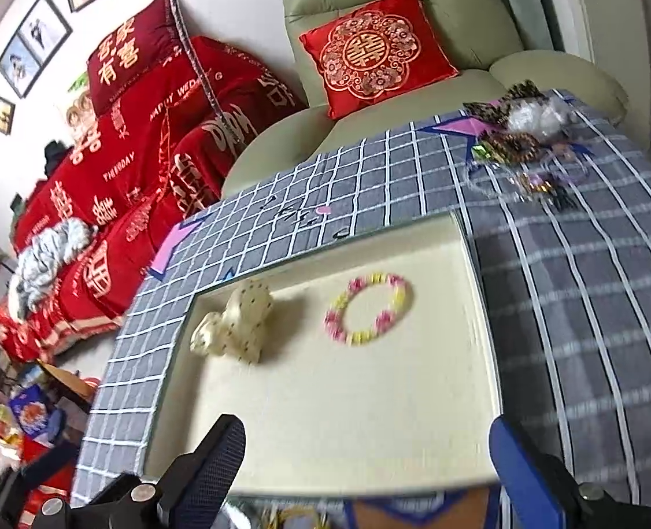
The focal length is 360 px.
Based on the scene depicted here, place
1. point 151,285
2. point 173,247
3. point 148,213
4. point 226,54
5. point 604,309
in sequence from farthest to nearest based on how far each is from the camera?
point 226,54 > point 148,213 > point 173,247 > point 151,285 > point 604,309

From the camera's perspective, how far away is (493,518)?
141mm

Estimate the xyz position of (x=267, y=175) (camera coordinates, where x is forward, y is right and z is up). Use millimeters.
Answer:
(823, -139, 214)

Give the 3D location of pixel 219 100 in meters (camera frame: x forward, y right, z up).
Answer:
(1.277, -0.429, 0.667)

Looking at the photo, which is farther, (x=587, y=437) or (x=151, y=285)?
(x=151, y=285)

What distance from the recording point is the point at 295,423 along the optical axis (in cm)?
24.5

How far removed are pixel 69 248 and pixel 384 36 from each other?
193.8 cm

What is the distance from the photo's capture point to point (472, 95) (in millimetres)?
728

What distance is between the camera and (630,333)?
0.551ft

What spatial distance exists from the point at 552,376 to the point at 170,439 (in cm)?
32.3

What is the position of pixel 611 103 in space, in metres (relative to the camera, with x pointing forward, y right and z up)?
(0.469, 0.525, 0.348)

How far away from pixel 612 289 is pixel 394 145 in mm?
350

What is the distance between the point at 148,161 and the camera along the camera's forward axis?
159.7 cm

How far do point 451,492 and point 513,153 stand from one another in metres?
0.336

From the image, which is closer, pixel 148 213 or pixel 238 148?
pixel 238 148

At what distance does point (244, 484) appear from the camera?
229 millimetres

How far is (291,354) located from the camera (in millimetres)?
293

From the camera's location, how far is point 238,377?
30.6cm

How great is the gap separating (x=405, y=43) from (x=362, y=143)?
0.610m

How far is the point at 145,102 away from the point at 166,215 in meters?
0.775

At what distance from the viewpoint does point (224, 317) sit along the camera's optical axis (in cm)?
29.3

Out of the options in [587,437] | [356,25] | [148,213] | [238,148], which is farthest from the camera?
[148,213]

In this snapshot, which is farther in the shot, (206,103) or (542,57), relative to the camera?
(206,103)
